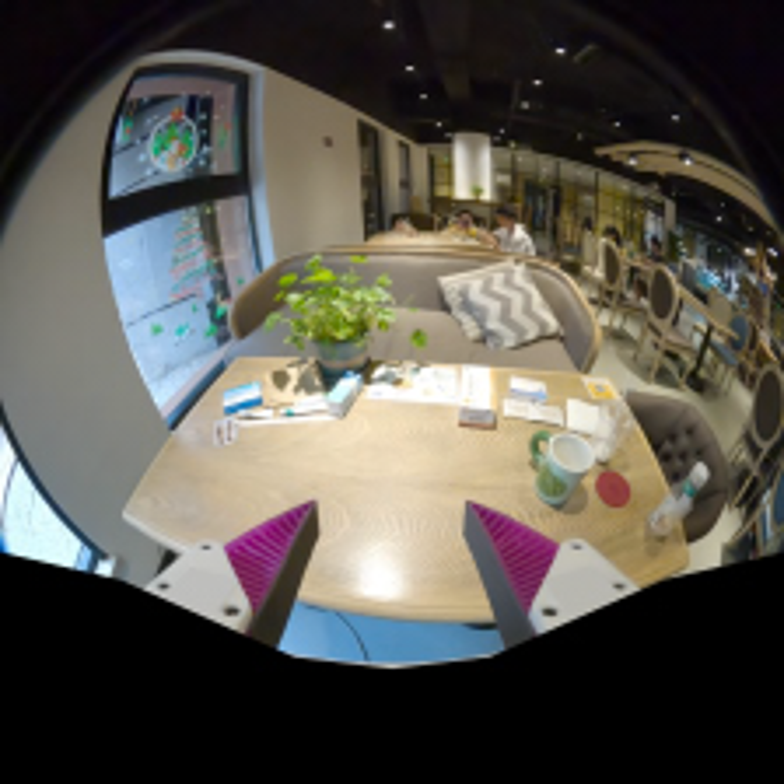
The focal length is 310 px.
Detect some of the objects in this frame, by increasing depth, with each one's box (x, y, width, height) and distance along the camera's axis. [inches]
1. red round coaster: [595, 472, 35, 36], 18.0 in
2. white and green mug: [528, 430, 67, 78], 18.4 in
3. white paper: [567, 399, 31, 35], 24.4 in
4. white paper: [458, 364, 32, 46], 25.1 in
5. white paper: [504, 399, 60, 28], 25.5 in
6. green potted plant: [262, 256, 134, 122], 25.6 in
7. blue and white box: [326, 374, 38, 42], 25.6 in
8. blue and white box: [511, 378, 35, 24], 27.1 in
9. blue and white box: [224, 382, 38, 31], 27.1 in
10. white paper: [364, 368, 94, 38], 29.6 in
11. gray zigzag pillow: [458, 266, 106, 84], 51.3 in
12. gray sofa: [228, 245, 374, 126], 61.2 in

